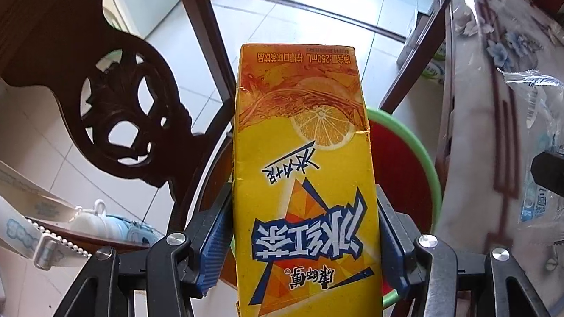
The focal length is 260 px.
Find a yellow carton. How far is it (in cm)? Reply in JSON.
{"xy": [304, 195], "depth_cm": 9.4}
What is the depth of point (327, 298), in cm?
7.8
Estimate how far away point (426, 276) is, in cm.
6.1
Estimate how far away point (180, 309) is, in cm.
4.7
